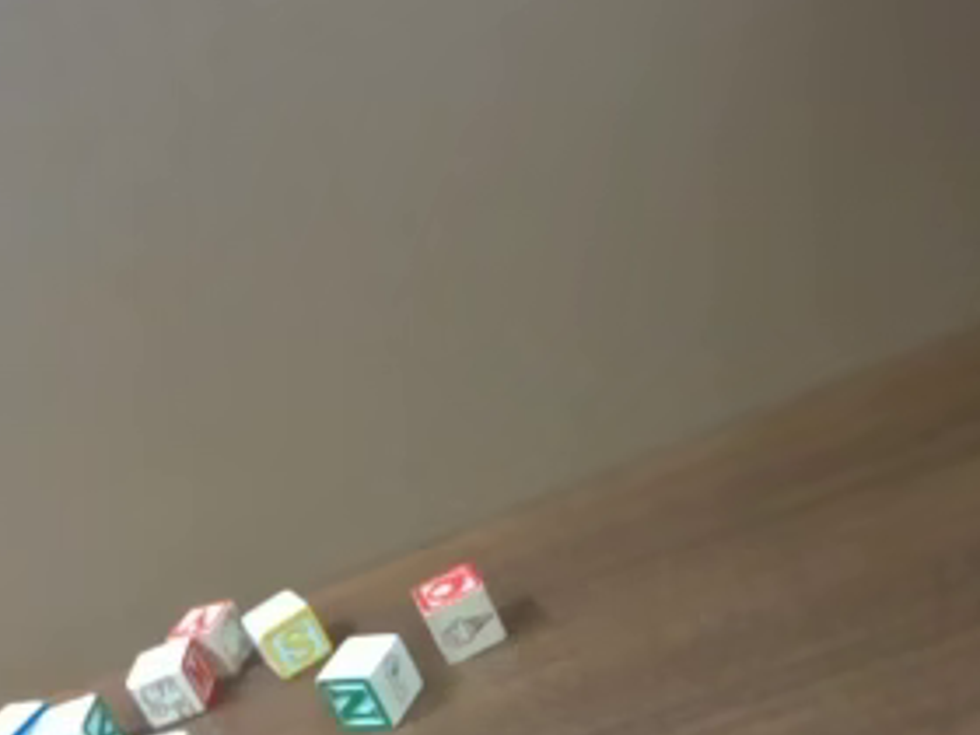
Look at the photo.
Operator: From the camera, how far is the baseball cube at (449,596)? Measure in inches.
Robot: 19.9
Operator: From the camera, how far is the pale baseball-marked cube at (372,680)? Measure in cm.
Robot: 47.7
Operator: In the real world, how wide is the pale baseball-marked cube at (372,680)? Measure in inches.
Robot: 1.6
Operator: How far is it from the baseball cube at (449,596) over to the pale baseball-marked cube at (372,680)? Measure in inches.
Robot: 2.1
